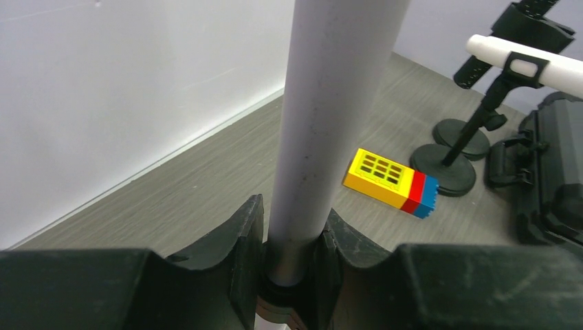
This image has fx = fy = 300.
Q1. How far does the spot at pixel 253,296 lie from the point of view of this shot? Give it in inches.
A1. 4.0 inches

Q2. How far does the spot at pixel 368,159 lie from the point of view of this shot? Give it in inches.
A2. 19.1 inches

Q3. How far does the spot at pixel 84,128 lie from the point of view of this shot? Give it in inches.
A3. 14.4 inches

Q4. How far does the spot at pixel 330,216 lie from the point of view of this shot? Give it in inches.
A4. 4.4 inches

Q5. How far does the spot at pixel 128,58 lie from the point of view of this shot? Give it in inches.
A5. 14.3 inches

